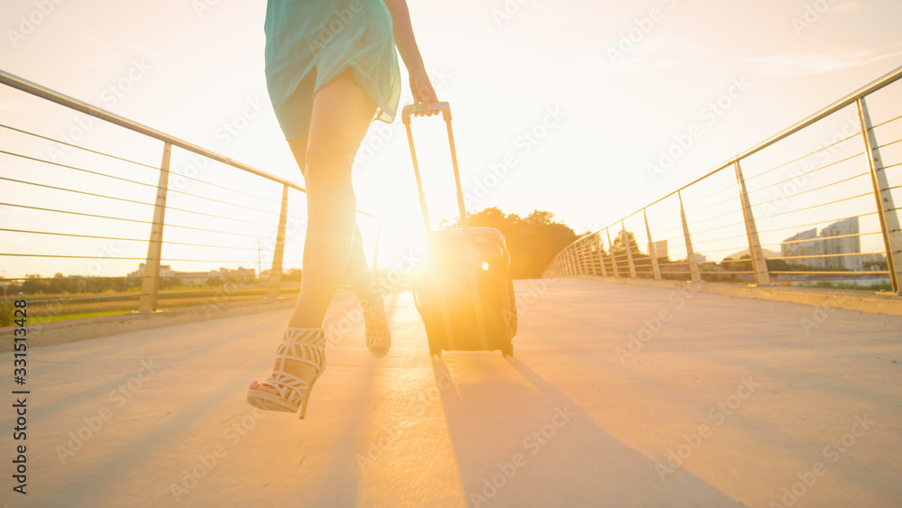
Judging by eye, the black rolling suitcase at (x=463, y=273) is 1.77 m from the camera.
The high heel sandal at (x=289, y=381) and the surface at (x=275, y=76) sit about 0.92 m from each other.
Seen from the camera, the high heel sandal at (x=289, y=381) lies at a depth of 1.20 m.
The surface at (x=434, y=308) lies at roughly 1.82 m from the camera.
From the railing post at (x=156, y=239) to the black rolling suitcase at (x=463, y=273) it is 2.34 m.
The depth of the surface at (x=303, y=17) is 1.48 m.
In camera coordinates, the railing post at (x=156, y=239) has a depth of 3.15 m.
Measured point to point, the surface at (x=303, y=17) and the surface at (x=434, y=308) are 1.02 m apart.
